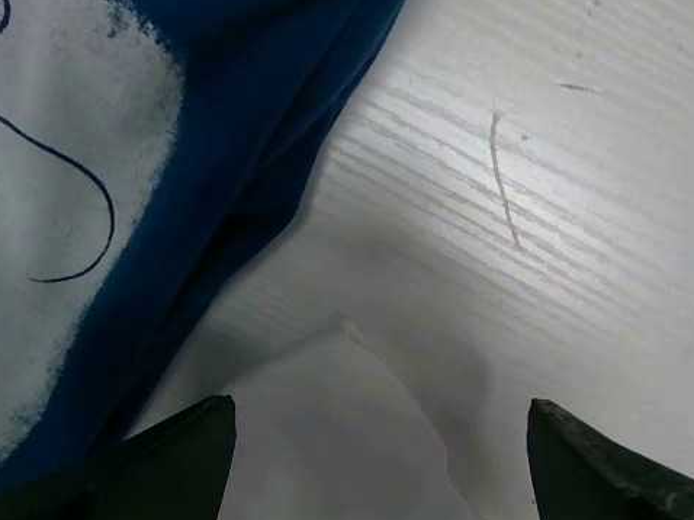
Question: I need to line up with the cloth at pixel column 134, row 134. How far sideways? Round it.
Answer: Left 2 in.

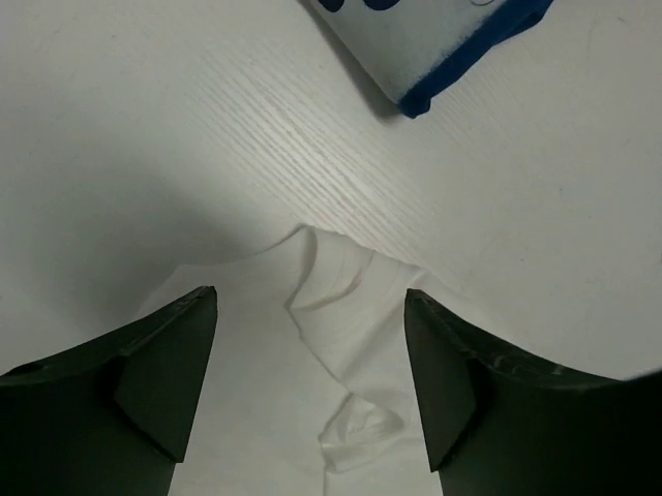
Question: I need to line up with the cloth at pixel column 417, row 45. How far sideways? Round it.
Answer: Right 2 in.

